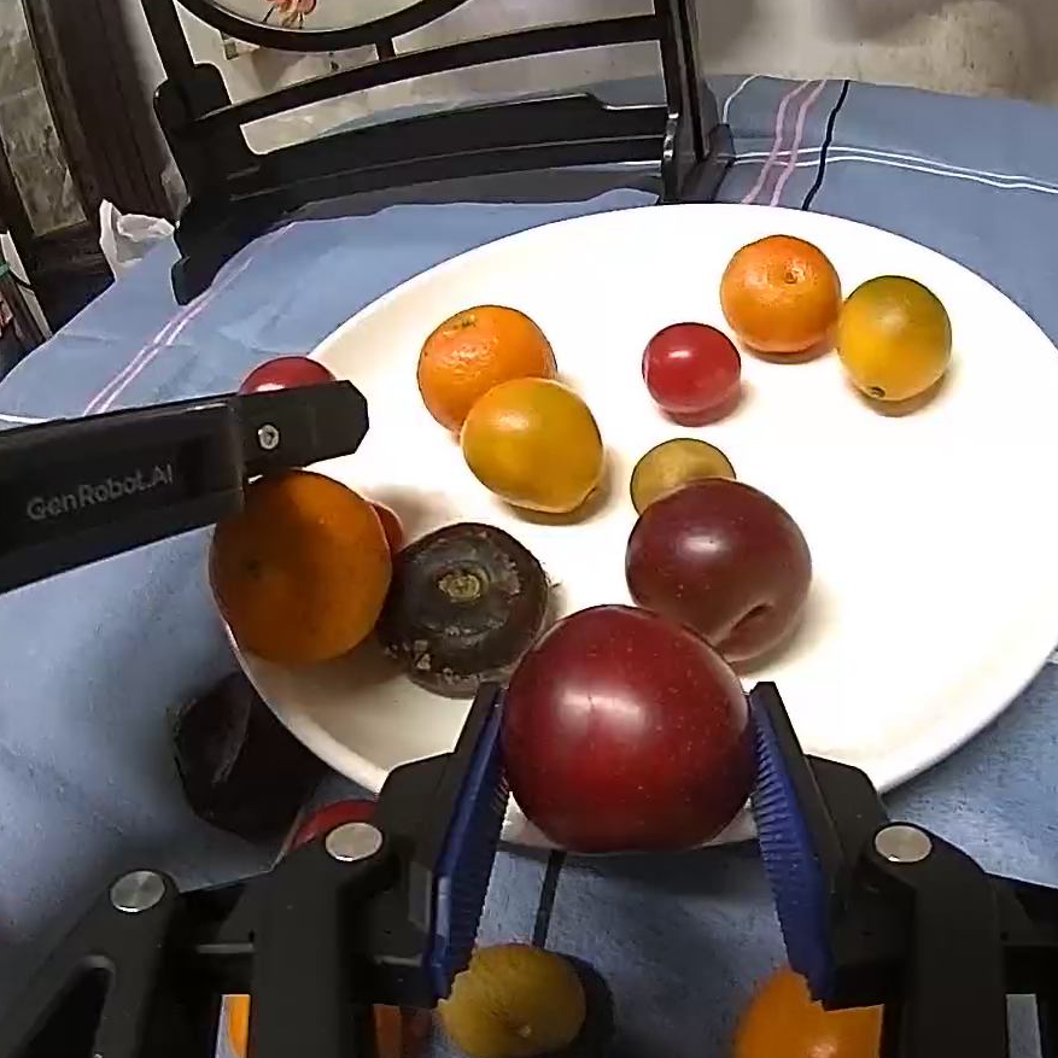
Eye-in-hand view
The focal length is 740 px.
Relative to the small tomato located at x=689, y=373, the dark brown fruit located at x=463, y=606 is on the left in the image.
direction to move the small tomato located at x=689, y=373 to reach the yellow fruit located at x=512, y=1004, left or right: left
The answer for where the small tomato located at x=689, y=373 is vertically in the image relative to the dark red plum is up.
